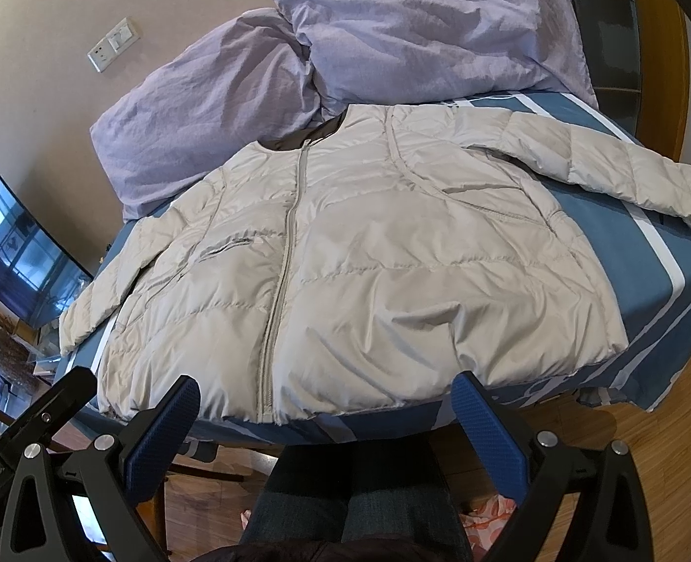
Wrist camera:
1. Which is the far one, pixel (x=301, y=228) or pixel (x=547, y=238)?
a) pixel (x=301, y=228) b) pixel (x=547, y=238)
a)
2. Can you tell me which is farther away, pixel (x=264, y=135) or pixel (x=293, y=408)?
a) pixel (x=264, y=135) b) pixel (x=293, y=408)
a)
3. What's the camera depth reading for pixel (x=348, y=352)?
a) 6.7 inches b) 10.2 inches
a)
4. in the picture how much farther away pixel (x=552, y=150) is than pixel (x=455, y=235)
a) 0.9 inches b) 1.4 inches c) 0.5 inches d) 2.4 inches
b)
5. Now find how far pixel (x=455, y=235) is from pixel (x=348, y=352).
a) 4.7 inches b) 2.6 inches c) 15.8 inches d) 8.6 inches
a)
